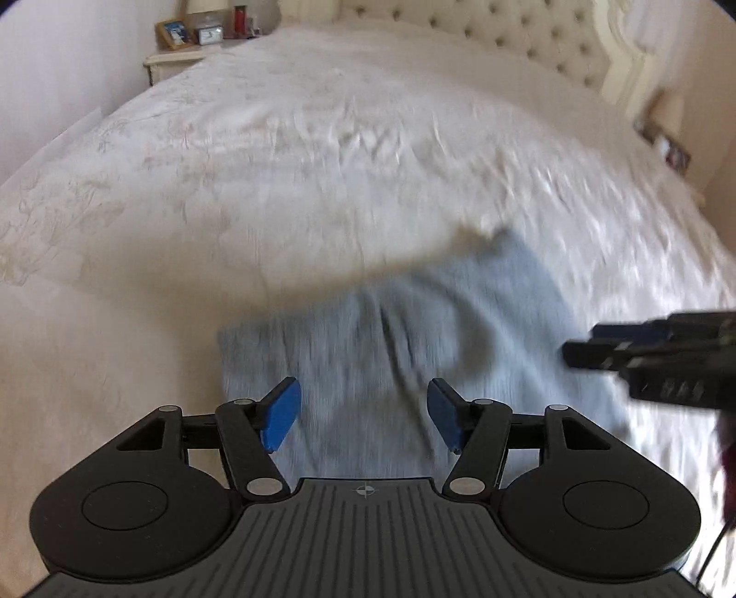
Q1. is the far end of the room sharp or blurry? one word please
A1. blurry

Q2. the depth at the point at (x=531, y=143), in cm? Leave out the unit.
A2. 56.1

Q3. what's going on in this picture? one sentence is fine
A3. a black gripper with blue on its fingertips is held over a grey-blue piece of clothing lying on a pale bedspread, with another dark gripper coming in from the right.

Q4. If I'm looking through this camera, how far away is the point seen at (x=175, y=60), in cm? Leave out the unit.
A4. 95.2

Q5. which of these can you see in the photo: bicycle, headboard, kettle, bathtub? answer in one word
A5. headboard

